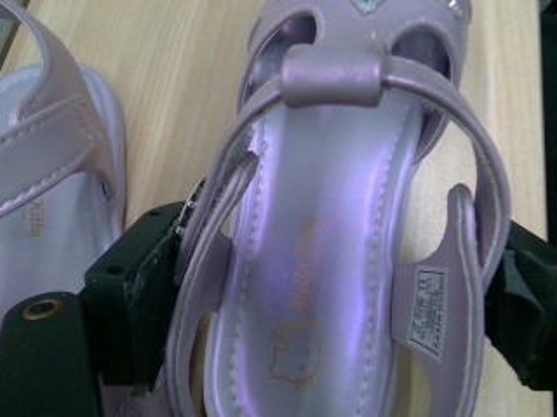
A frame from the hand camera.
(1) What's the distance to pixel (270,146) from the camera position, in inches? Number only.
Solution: 4.0
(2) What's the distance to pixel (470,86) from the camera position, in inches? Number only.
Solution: 5.4
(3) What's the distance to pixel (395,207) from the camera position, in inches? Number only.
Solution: 3.9
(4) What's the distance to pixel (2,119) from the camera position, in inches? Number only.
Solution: 5.3
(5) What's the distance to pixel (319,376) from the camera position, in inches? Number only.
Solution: 3.4
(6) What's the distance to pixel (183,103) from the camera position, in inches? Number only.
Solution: 5.9
